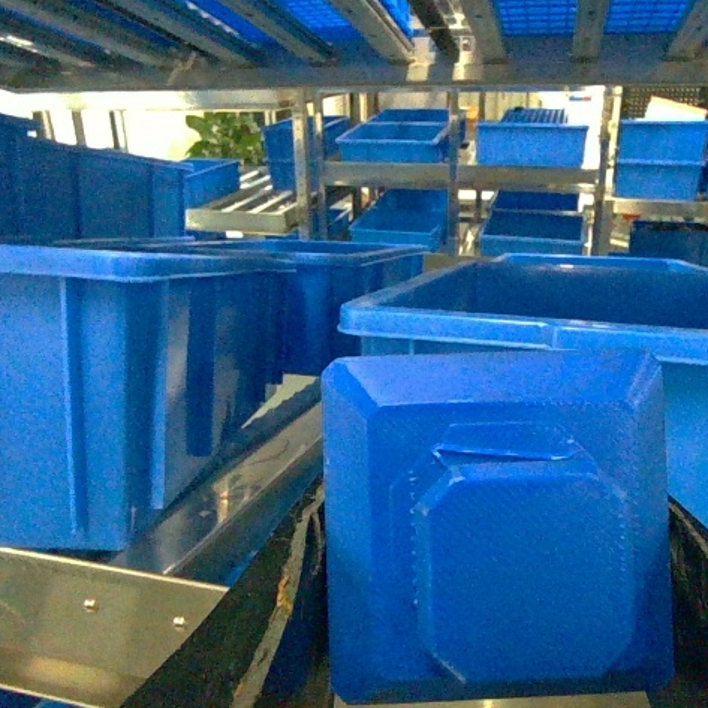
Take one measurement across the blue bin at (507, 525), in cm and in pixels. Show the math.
Physical size ~ 4.2 cm
Edges: (326, 531), (666, 520)
Apparent size = sqrt((666 - 326)**2 + (531 - 520)**2) = 340 px
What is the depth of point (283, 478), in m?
0.476
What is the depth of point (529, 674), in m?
0.070
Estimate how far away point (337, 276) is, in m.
0.696
